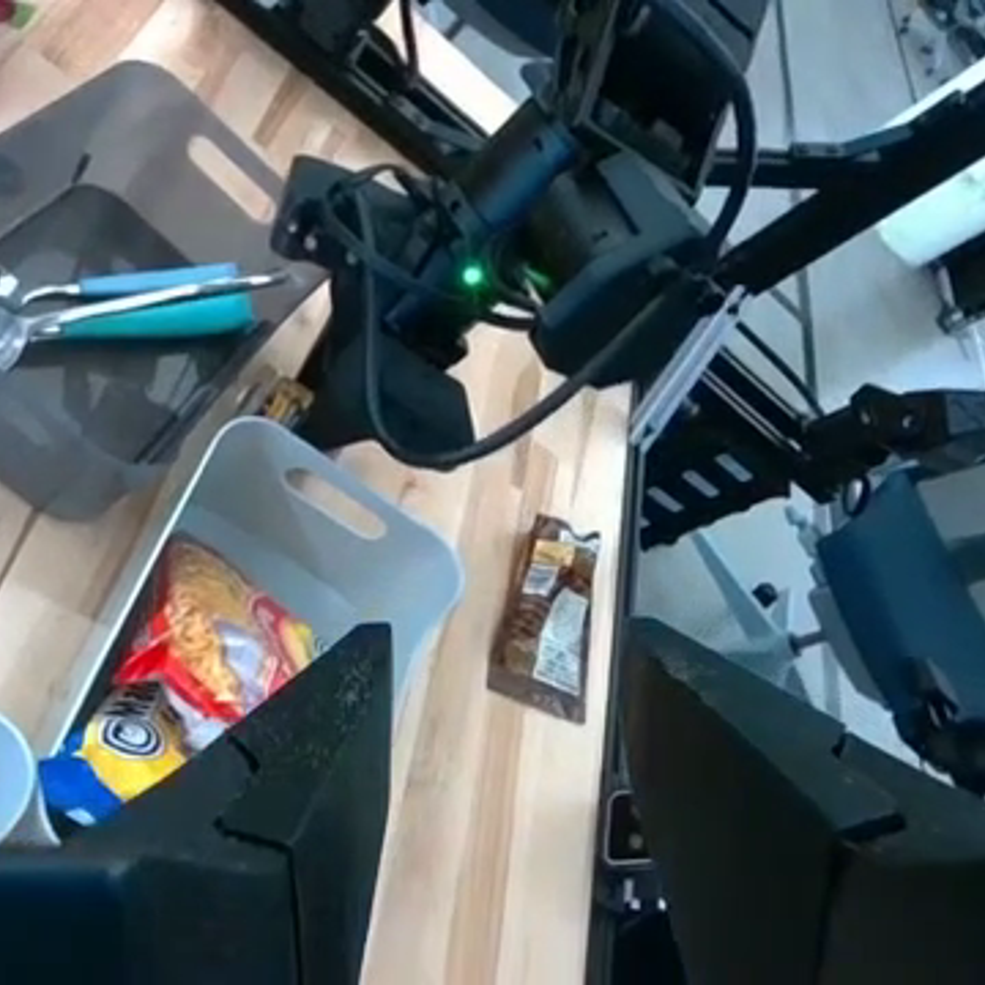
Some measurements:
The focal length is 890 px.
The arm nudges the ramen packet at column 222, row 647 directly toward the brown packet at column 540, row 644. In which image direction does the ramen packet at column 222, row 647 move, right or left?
Right

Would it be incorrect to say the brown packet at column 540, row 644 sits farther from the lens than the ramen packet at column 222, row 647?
No

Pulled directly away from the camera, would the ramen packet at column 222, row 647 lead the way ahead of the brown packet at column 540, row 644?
No

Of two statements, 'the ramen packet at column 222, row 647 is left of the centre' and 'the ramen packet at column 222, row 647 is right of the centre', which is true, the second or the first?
The first

